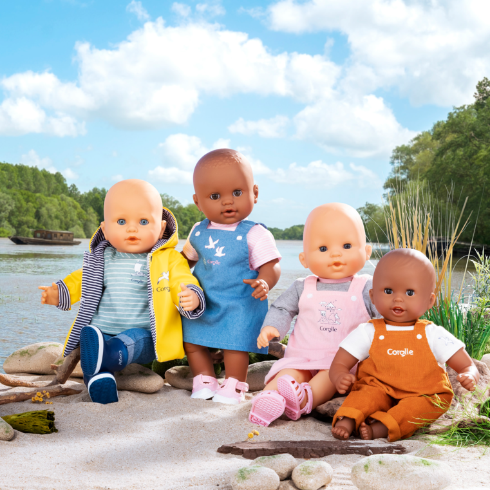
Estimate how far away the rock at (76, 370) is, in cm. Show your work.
Edge pixels: (50, 364), (82, 370)
Real span ~ 25.6 cm
Apparent span = sqrt((82 - 50)**2 + (370 - 364)**2) = 33 px
Focal length ~ 490 px
Distance from the camera = focal length * real span / apparent span = 490 * 25.6 / 33 = 380.1 cm
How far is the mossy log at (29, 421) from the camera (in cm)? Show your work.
Edge pixels: (2, 418), (53, 412)
Real span ~ 25.6 cm
Apparent span = sqrt((53 - 2)**2 + (418 - 412)**2) = 51 px
Distance from the camera = focal length * real span / apparent span = 490 * 25.6 / 51 = 246.0 cm
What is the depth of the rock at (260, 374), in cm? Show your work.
Edge pixels: (265, 360), (251, 391)
Real span ~ 24.9 cm
Apparent span = sqrt((265 - 251)**2 + (391 - 360)**2) = 34 px
Distance from the camera = focal length * real span / apparent span = 490 * 24.9 / 34 = 358.9 cm
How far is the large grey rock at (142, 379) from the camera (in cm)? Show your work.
Edge pixels: (114, 375), (164, 381)
Real span ~ 32.7 cm
Apparent span = sqrt((164 - 114)**2 + (381 - 375)**2) = 50 px
Distance from the camera = focal length * real span / apparent span = 490 * 32.7 / 50 = 320.5 cm
